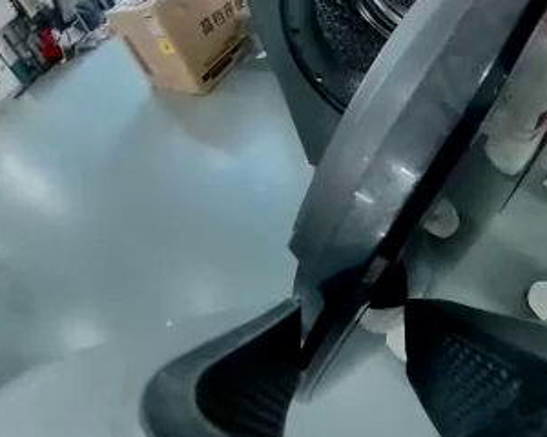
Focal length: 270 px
Tell me the distance from the viewpoint to point (243, 53). A rough figure will do. Tell me briefly.
About 134 cm from the camera.
the depth at point (108, 111)? A rough figure will do. Answer in a sentence.
That's 155 cm.
Tell which is farther away: point (143, 44) or point (278, 279). Answer in a sentence.
My answer is point (143, 44).
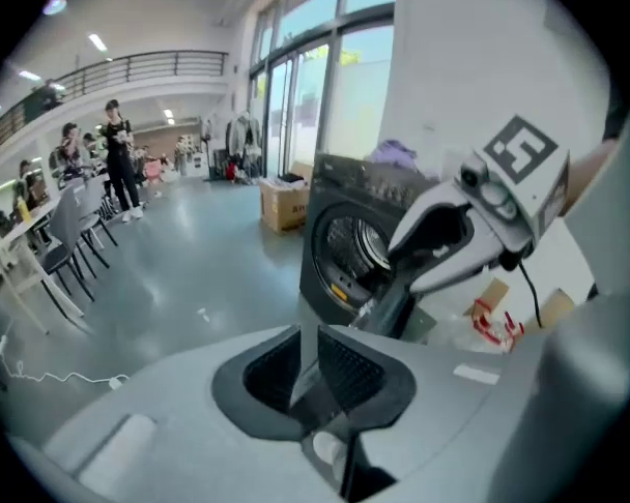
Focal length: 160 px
Tell me the distance from the viewpoint to point (216, 272). A rough figure will do. Tell me briefly.
About 108 cm from the camera.
the depth at point (167, 226)? A rough figure will do. Answer in a sentence.
That's 149 cm.
Tell which is farther away: point (362, 204) or point (420, 128). Answer in a sentence.
My answer is point (420, 128).
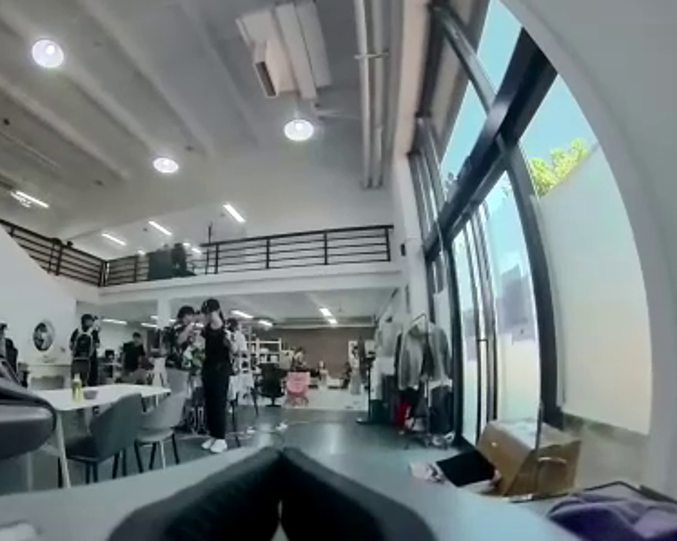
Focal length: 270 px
Tell me the distance from the viewpoint to point (516, 391). A rough figure will do. Tell me briefly.
About 184 cm from the camera.
the depth at point (202, 77)? A rough figure will do. Answer in a sentence.
That's 451 cm.
Tell which is farther away: point (247, 191) or point (171, 358). Answer in a sentence.
My answer is point (247, 191).
